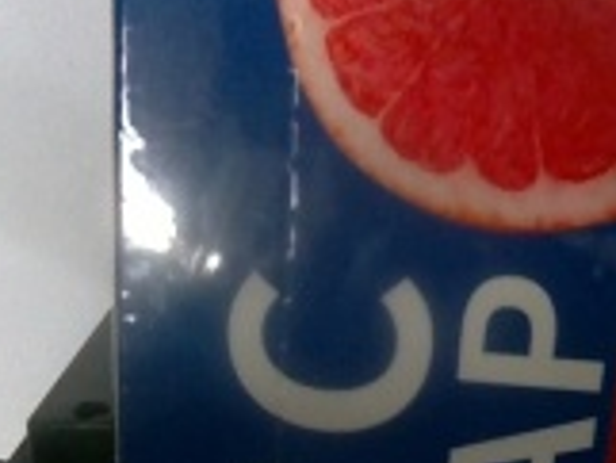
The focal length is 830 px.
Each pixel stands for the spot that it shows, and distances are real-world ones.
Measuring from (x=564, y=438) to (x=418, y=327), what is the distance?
0.046 feet

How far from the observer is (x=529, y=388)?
61 mm

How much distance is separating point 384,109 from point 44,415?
0.043 metres

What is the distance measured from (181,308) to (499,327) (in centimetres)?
2.4

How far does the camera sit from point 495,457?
0.204 ft

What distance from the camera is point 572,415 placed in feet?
0.199

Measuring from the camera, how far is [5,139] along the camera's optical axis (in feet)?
0.370

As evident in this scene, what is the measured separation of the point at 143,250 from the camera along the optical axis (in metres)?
0.064

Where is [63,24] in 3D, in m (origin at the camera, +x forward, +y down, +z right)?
(0.110, -0.026, -0.031)

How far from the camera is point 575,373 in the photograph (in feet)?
0.198

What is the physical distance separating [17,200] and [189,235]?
0.060 meters

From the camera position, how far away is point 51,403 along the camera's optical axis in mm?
79

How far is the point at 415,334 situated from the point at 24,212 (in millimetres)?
71

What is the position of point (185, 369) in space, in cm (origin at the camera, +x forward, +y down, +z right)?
(6.5, 1.1, -1.0)

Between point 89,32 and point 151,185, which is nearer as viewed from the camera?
point 151,185

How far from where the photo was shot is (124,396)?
66 millimetres

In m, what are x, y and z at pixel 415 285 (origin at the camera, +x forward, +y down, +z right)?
(0.061, 0.004, 0.008)

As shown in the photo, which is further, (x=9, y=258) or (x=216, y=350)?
(x=9, y=258)

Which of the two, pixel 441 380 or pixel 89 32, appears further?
pixel 89 32

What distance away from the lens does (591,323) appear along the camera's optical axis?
0.195 ft

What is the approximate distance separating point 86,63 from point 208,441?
63 mm
